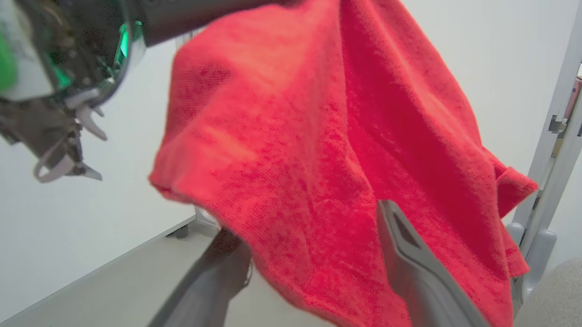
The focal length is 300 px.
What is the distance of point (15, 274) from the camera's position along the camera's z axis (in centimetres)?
62.1

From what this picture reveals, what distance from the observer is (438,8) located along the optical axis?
640 millimetres

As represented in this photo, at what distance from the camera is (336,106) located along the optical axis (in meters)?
0.115

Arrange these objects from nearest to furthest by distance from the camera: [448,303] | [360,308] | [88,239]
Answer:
[448,303] < [360,308] < [88,239]

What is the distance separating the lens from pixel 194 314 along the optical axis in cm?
6.5

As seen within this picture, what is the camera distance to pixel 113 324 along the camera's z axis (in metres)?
0.701

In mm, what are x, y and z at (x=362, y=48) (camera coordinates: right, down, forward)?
(30, -48, 124)

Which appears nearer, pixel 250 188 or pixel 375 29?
pixel 250 188

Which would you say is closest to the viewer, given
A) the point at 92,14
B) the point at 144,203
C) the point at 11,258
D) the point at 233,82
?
the point at 233,82

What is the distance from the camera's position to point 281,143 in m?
0.087

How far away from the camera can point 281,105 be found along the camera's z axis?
0.089 m

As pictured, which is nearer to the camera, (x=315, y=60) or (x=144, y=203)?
(x=315, y=60)

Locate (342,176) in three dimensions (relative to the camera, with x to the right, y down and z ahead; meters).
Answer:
(0.020, 0.005, 0.112)

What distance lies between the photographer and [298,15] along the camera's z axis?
11.1 centimetres

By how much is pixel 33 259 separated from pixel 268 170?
32.44 inches

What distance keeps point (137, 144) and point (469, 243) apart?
33.55 inches

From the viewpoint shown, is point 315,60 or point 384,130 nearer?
point 315,60

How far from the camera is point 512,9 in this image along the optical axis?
0.579 metres

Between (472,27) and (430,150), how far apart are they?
664mm

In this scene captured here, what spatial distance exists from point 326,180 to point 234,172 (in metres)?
0.044

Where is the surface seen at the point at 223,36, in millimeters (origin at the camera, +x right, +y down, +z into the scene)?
(-21, -40, 96)

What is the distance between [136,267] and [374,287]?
3.194ft

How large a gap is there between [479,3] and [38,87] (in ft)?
2.491
